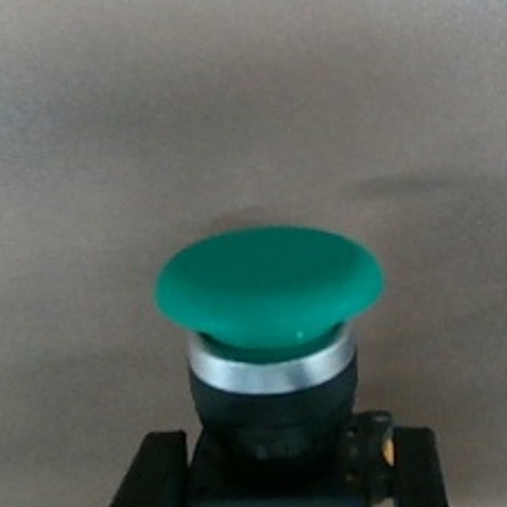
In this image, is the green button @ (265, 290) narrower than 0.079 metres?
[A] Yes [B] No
[A]
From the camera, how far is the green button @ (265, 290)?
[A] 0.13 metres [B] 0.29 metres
[A]
